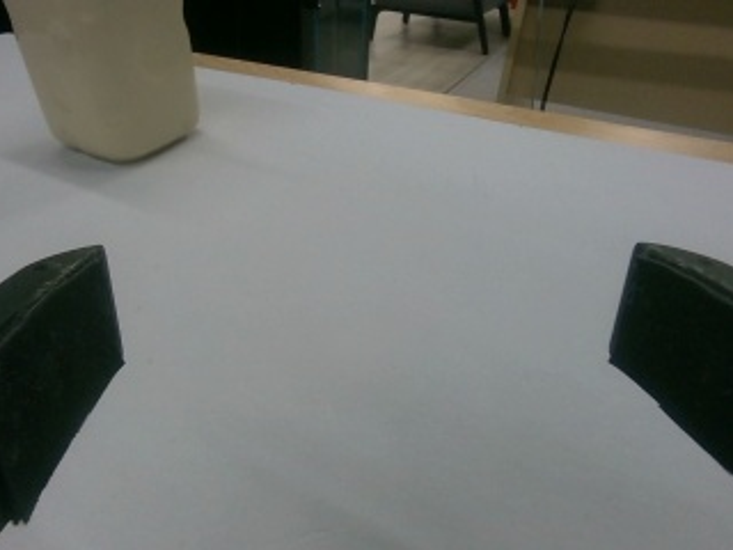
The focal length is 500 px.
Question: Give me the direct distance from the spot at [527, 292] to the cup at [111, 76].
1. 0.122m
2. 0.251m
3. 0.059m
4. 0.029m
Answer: 2. 0.251m

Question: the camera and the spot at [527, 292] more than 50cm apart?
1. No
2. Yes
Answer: 1. No

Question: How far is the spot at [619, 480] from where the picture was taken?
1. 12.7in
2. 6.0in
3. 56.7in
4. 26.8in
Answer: 2. 6.0in

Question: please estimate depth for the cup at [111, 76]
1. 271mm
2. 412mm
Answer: 1. 271mm

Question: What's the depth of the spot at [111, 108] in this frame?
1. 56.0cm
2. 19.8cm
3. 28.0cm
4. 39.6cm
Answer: 3. 28.0cm

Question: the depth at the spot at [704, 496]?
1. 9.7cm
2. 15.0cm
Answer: 2. 15.0cm

